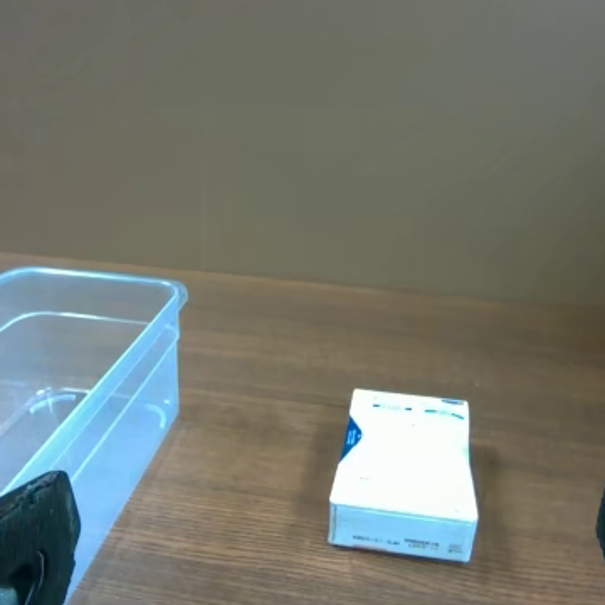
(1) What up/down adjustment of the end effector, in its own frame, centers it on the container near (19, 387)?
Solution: The gripper's vertical error to the container near (19, 387), expressed in its own frame, is 14.5 cm down.
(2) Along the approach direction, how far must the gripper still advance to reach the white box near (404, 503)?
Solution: Approx. 15.1 cm.
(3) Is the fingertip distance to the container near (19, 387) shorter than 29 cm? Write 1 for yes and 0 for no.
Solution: 0
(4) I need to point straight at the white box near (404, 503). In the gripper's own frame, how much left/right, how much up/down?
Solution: It's 2.7 cm to the right and 15.1 cm down.
